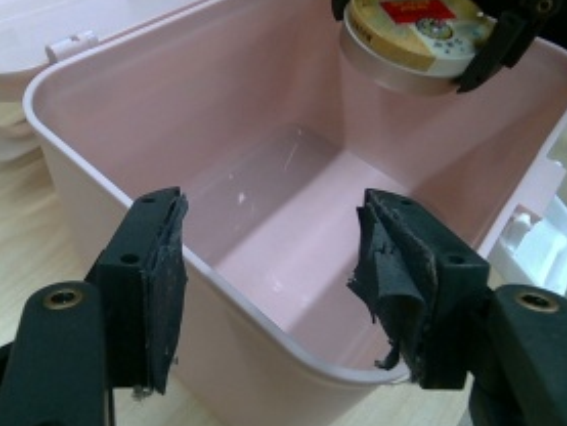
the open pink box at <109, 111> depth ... 19.3 centimeters
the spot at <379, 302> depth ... 8.4 centimeters
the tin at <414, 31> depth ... 21.1 centimeters
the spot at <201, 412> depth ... 21.3 centimeters
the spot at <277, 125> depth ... 33.9 centimeters
